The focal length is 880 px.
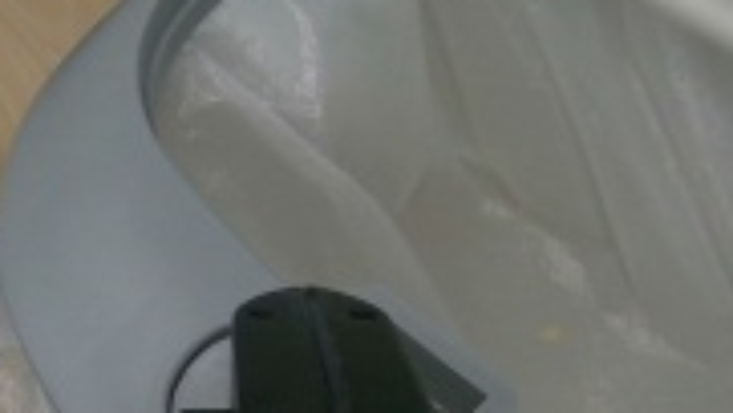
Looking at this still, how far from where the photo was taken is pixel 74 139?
13.3cm

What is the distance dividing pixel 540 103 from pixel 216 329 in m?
0.14

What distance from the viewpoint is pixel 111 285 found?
0.12 metres

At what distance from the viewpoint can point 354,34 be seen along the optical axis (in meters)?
0.21

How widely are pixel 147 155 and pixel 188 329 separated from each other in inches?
1.19

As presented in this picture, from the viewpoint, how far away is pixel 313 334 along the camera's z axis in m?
0.09

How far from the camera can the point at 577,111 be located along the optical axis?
0.23 m

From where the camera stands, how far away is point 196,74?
182 mm

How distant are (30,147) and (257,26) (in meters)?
0.07

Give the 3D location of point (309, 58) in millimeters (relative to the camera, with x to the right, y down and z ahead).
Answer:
(-13, -32, 199)

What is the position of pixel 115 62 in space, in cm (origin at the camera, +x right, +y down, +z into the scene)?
(-4.1, -2.4, 14.3)

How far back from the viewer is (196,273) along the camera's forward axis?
0.387 feet

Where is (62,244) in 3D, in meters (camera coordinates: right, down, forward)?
(-0.044, 0.005, 0.122)

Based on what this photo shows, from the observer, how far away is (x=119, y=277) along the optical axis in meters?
0.12

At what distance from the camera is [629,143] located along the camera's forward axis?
0.732 ft

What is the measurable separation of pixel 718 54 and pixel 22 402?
16.3cm

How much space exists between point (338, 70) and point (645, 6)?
6.9cm

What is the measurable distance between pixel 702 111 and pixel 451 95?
0.06 meters
